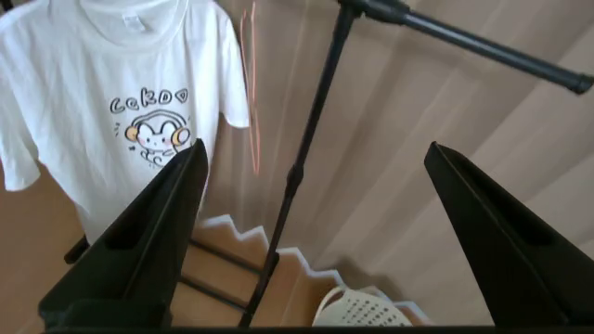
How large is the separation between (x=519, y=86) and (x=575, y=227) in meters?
0.46

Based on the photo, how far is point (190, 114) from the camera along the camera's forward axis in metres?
0.77

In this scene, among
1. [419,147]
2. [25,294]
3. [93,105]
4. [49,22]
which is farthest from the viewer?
[25,294]

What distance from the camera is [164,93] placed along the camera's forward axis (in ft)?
2.29

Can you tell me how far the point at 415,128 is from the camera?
0.73 metres

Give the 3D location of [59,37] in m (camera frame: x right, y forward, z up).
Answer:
(-0.389, 0.487, 0.214)

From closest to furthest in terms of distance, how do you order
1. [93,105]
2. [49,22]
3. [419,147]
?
1. [49,22]
2. [93,105]
3. [419,147]

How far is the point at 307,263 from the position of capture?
144.1 centimetres

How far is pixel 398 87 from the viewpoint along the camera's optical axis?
69.6 centimetres

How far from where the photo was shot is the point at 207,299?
4.119 ft

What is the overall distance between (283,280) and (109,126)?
3.311ft

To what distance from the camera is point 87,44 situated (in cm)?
52.9

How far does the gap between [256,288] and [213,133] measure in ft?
2.42

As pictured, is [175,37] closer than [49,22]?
No

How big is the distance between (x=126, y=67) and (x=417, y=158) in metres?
0.72

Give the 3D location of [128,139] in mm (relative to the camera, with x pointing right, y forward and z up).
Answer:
(-412, 733, 69)

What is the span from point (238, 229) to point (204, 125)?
0.71 meters

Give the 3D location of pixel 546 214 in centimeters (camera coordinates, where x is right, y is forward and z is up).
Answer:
(64.7, 76.7, -12.2)

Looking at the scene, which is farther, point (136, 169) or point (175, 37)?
point (136, 169)

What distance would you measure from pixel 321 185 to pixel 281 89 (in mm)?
380

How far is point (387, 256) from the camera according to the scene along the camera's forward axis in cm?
116.1

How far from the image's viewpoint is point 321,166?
0.97 m
